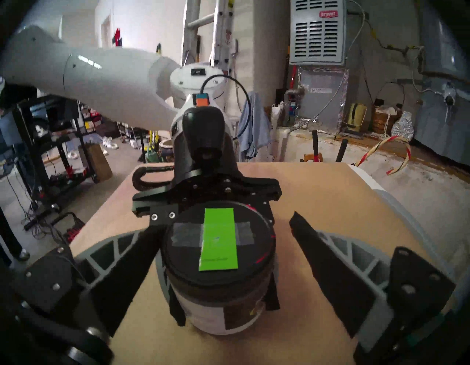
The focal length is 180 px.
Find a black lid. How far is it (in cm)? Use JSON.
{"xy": [255, 241], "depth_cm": 9.8}
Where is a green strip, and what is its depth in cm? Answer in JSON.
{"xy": [219, 242], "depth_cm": 9.7}
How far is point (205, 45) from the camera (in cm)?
144.9
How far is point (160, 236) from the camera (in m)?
0.10
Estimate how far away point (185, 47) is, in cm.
123.2
